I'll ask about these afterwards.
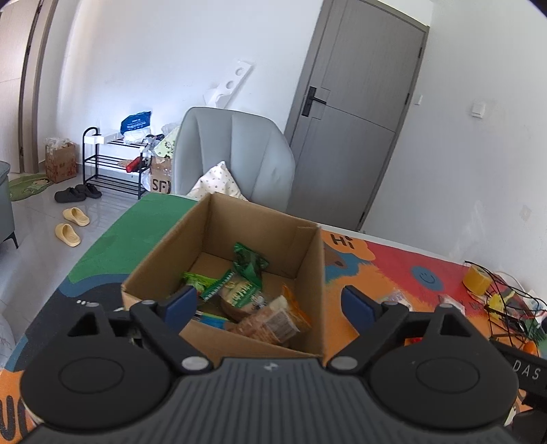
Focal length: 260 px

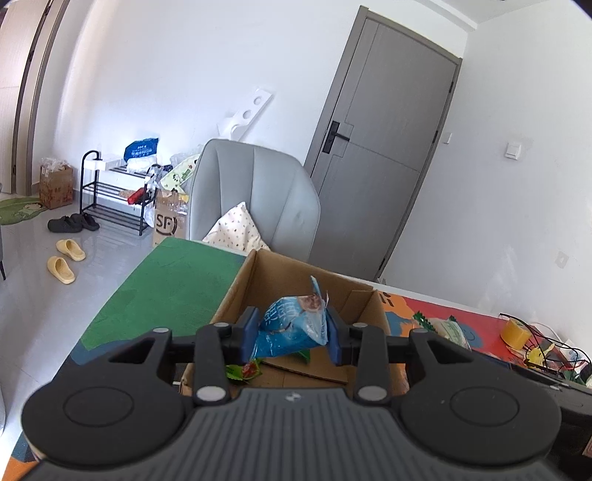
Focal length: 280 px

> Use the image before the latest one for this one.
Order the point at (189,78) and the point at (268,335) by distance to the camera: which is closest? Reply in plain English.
The point at (268,335) is closer.
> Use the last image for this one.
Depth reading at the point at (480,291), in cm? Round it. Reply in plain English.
About 107 centimeters from the camera.
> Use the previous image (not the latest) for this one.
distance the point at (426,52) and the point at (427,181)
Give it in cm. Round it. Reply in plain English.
About 113 centimeters, straight-line.
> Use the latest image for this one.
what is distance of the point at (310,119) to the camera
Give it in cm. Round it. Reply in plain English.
That's 170 centimeters.
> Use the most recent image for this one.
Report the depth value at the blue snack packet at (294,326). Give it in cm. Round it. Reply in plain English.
Roughly 13 centimeters from the viewpoint.
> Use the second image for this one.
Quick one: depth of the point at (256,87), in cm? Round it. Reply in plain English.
Somewhere near 160 centimeters.
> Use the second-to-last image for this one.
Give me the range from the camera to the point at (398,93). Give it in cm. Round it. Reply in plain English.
Close to 159 centimeters.
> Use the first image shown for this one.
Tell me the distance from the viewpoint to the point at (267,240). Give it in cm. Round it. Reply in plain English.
I'd say 34 centimeters.
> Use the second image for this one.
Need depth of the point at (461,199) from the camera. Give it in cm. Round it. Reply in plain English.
Maybe 138 centimeters.
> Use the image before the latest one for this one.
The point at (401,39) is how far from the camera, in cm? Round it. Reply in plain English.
I'd estimate 136 centimeters.
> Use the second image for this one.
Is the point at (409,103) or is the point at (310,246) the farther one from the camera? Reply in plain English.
I think the point at (409,103).
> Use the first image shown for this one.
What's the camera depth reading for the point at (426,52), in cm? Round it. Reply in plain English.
Roughly 135 centimeters.
